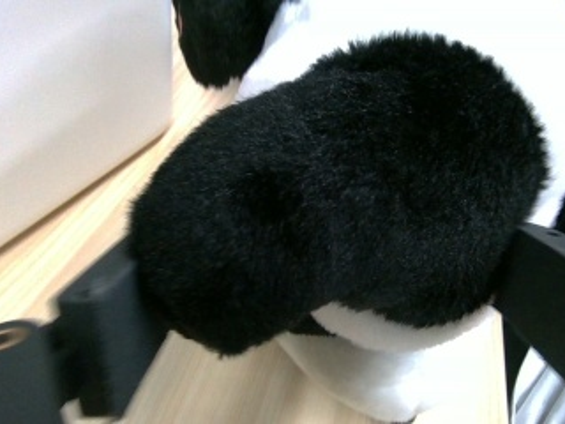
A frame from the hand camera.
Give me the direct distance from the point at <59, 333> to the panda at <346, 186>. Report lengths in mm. Straight line: 54 millimetres.
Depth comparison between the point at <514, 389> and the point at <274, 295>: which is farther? The more distant is the point at <514, 389>.
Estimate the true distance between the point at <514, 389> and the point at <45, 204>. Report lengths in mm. Around 402 millimetres.
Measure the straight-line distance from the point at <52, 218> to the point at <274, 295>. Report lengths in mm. Around 244 millimetres, point to point.
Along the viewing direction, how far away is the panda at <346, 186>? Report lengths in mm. Roughly 66 millimetres from the viewpoint.
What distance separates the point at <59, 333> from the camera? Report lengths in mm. I'd say 65 millimetres.
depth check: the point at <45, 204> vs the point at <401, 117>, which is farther Looks like the point at <45, 204>.
